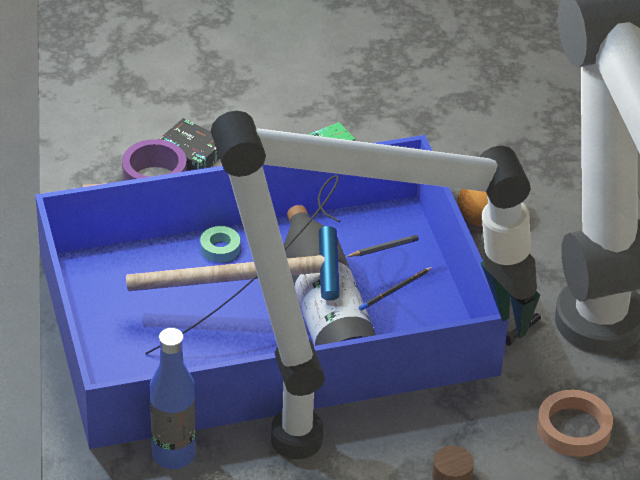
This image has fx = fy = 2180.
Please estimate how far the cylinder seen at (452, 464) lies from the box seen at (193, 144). Estimated: 0.75 m.
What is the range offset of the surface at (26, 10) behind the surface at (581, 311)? Around 1.77 m deeper.
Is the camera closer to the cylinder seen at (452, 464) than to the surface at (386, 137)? yep
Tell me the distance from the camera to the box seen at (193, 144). Around 3.43 m.
